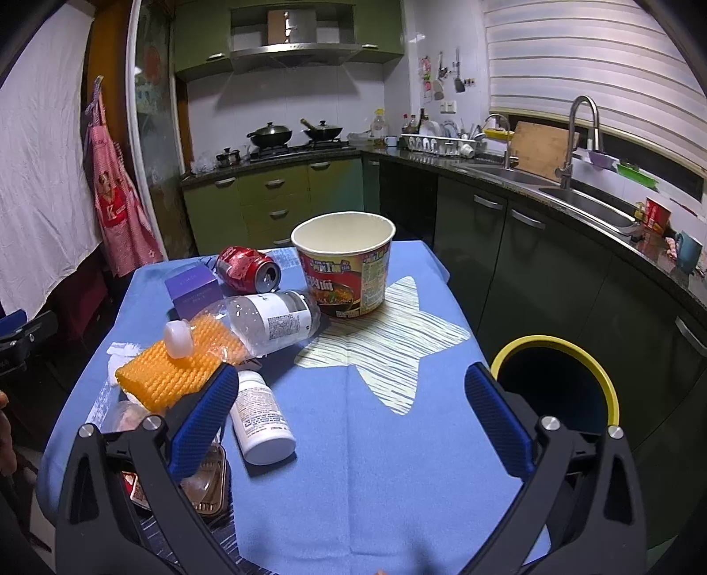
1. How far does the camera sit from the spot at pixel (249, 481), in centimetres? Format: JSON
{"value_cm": 18.0}
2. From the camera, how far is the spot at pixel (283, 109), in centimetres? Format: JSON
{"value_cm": 181.5}
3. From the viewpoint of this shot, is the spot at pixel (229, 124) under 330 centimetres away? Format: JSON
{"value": true}
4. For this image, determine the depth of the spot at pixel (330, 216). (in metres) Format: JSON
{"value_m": 0.388}
